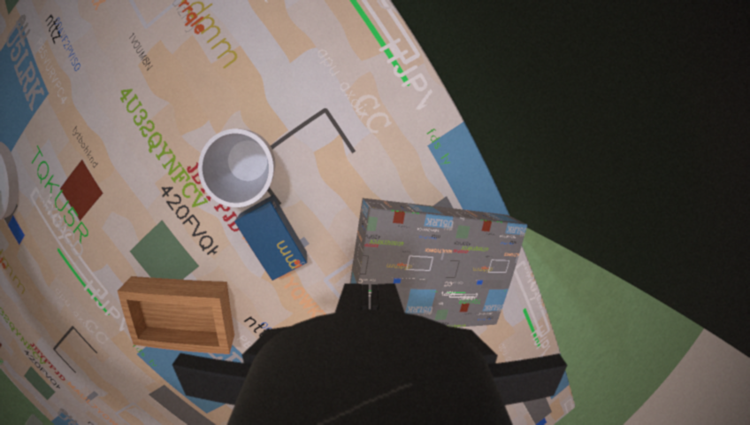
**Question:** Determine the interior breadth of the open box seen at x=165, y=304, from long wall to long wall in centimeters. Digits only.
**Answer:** 4.5

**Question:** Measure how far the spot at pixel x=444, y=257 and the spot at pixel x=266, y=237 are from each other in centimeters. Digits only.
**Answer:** 15.1

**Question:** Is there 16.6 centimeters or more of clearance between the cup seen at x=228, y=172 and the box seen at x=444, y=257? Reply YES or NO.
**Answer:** NO.

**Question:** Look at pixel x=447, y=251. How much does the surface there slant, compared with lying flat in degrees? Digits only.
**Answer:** 0

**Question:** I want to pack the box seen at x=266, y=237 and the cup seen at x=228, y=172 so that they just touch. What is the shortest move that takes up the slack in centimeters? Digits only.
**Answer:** 1.0

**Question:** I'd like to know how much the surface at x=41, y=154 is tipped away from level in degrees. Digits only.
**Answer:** 0

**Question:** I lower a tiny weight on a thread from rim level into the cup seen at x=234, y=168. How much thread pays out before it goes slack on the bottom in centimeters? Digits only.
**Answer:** 5.0

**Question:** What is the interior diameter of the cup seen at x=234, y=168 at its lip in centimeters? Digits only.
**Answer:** 4.9

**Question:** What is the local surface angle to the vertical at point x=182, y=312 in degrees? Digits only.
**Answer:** 90

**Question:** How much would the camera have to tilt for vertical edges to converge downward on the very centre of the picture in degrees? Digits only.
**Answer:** 19

